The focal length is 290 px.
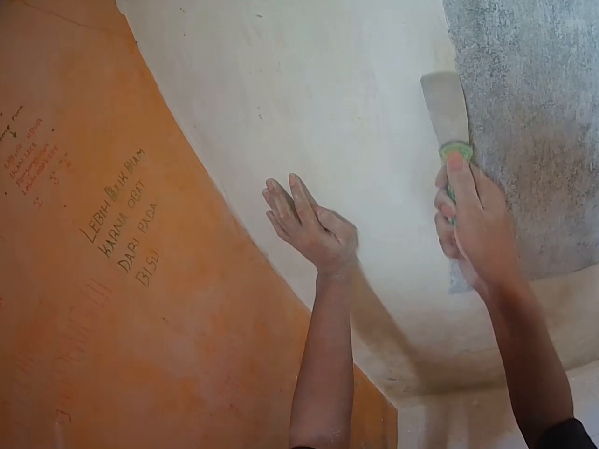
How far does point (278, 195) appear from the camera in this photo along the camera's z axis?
0.38 metres

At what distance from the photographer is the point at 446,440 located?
1.00m

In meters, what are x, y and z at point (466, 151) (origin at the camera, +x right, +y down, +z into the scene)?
(0.153, -0.072, 0.229)

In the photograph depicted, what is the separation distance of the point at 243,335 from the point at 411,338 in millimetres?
451

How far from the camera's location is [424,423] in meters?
1.16

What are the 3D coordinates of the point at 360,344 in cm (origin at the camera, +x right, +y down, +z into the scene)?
(15.3, 31.7, 69.9)

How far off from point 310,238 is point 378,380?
0.81 m

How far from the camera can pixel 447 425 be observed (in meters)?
1.06

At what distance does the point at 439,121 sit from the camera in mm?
243

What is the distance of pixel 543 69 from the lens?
0.615 feet

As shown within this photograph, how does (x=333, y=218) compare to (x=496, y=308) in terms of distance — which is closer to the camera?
(x=496, y=308)

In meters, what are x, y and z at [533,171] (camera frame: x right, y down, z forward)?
(0.294, -0.075, 0.273)

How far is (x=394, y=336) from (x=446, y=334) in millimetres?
137

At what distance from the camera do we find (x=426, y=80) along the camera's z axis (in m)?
0.24

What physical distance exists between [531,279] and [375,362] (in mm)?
535

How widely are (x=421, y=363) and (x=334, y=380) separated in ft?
2.05

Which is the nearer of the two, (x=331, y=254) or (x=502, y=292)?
(x=502, y=292)

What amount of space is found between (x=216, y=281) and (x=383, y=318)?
1.274 feet

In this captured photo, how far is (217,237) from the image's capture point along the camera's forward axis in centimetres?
37.7

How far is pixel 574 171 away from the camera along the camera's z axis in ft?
0.81
